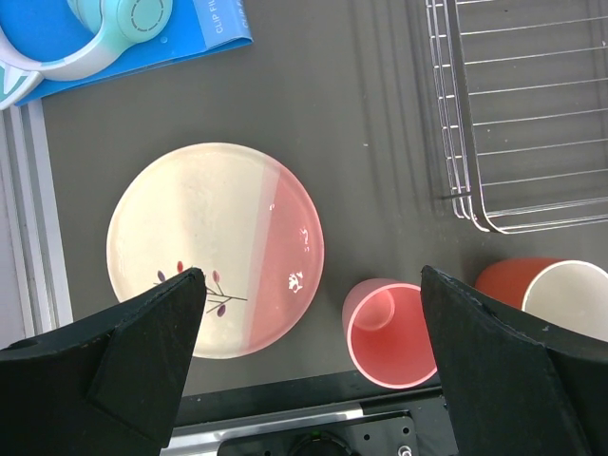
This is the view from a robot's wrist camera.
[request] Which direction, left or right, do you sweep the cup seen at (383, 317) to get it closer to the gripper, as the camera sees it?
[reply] left
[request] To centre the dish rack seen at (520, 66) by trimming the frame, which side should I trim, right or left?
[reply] left
